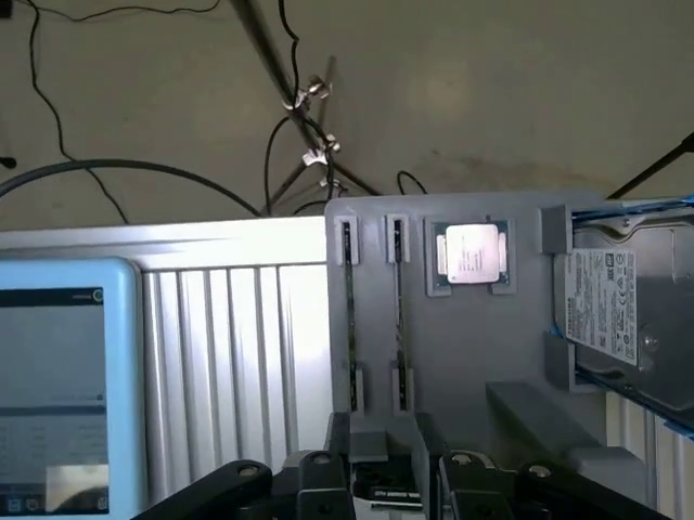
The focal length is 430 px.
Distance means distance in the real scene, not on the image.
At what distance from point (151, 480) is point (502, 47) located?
4.117 ft

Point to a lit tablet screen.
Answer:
(54, 379)

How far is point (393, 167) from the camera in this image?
1.157 metres

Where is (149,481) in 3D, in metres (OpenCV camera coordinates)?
(-0.155, 0.171, 0.333)

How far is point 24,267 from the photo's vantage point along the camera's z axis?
0.982 feet

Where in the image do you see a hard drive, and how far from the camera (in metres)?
(624, 314), 0.230 metres

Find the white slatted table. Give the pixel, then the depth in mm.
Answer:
(239, 347), 332 mm

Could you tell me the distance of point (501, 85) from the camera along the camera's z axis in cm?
114.9

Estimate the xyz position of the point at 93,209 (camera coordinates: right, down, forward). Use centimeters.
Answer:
(-69.4, -15.2, 116.3)

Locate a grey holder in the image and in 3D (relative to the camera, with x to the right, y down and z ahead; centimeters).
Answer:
(455,358), at (8.3, 7.0, 32.1)

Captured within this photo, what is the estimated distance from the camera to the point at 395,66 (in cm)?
115.1

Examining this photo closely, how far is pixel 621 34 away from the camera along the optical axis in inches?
44.87

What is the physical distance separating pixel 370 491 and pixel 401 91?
1091 mm

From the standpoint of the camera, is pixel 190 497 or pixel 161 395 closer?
pixel 190 497

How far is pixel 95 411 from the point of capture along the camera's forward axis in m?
0.304

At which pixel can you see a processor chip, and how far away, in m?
(472, 257), 0.306 m

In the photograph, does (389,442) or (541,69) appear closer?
(389,442)

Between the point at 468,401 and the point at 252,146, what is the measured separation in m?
0.998

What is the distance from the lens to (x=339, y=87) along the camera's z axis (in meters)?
1.153

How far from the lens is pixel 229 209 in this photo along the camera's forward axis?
45.70 inches

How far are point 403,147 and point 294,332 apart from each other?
3.036 feet

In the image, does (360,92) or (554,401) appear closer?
(554,401)
